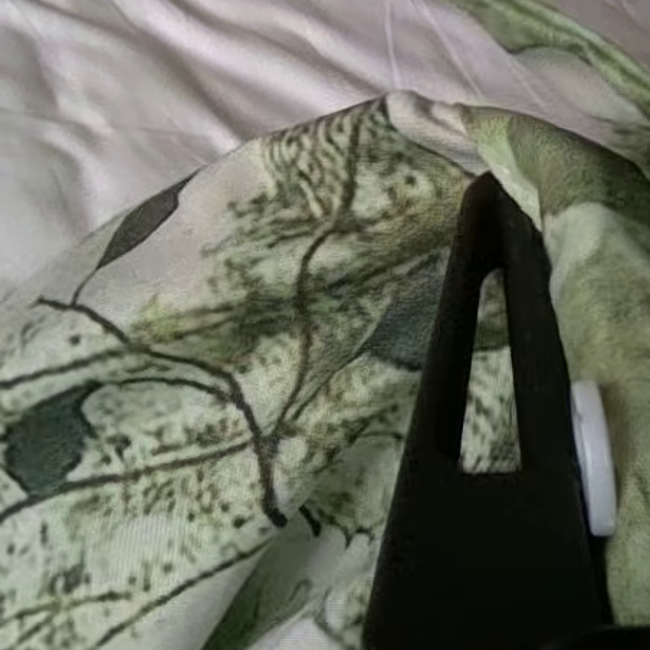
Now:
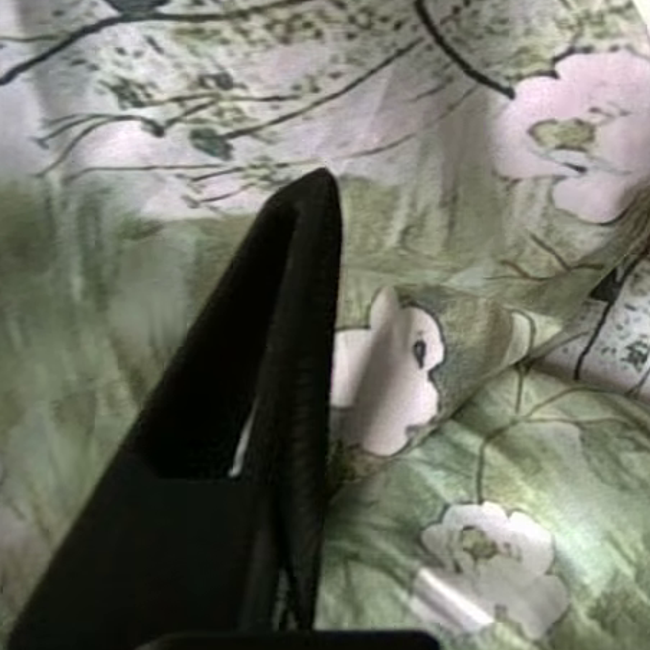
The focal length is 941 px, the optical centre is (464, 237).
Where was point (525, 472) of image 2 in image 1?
out of view
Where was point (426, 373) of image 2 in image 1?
out of view
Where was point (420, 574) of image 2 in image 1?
out of view
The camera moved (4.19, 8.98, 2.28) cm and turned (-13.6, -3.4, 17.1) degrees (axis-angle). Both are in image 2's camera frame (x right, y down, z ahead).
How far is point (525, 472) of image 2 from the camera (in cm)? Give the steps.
In image 1: out of view, so can't triangulate
Depth ≈ 25.4 cm
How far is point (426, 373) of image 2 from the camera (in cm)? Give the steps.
In image 1: out of view, so can't triangulate
Depth ≈ 26.0 cm
